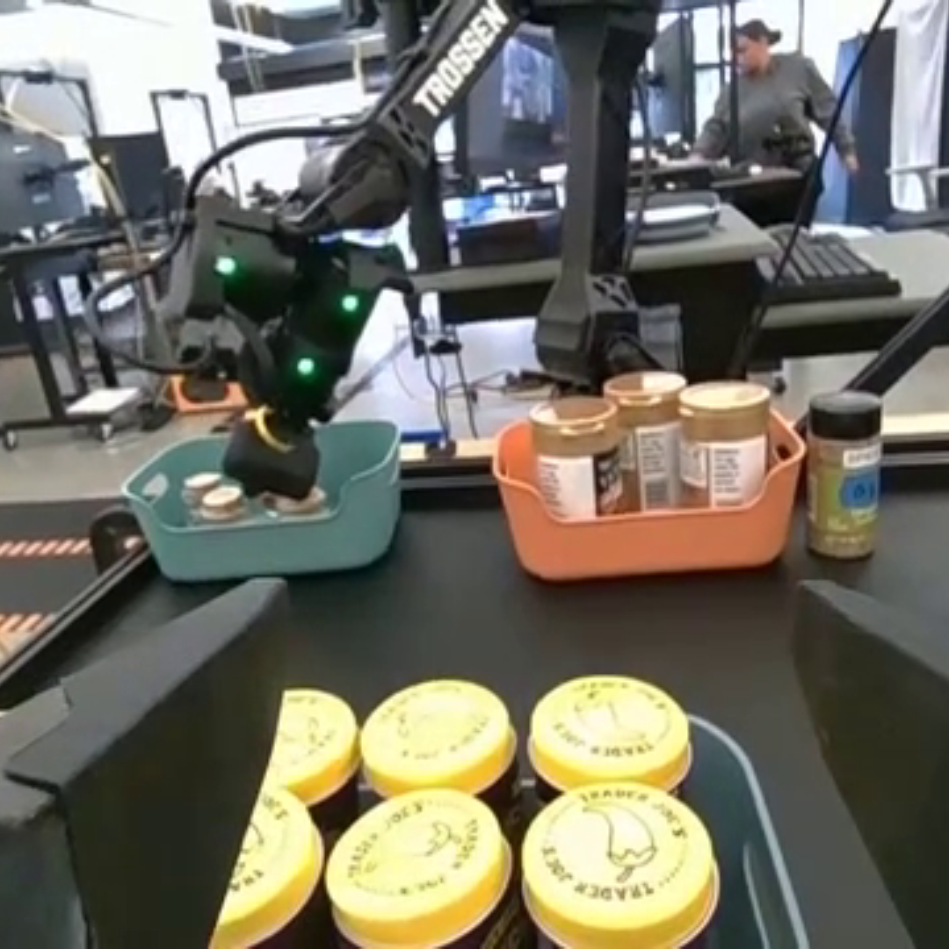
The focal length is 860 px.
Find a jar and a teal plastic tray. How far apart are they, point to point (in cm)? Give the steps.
Jar: at (618, 852), depth ~ 21.3 cm
Teal plastic tray: at (264, 544), depth ~ 61.7 cm
Gap across the image ~ 18.8 cm
Depth gap = 61.7 - 21.3 = 40.4 cm
Straight-line distance = sqrt(gap across the image**2 + depth gap**2) = sqrt(18.8**2 + 40.4**2) = 44.6 cm
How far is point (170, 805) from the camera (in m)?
0.074
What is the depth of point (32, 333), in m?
4.153
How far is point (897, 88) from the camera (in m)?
4.314
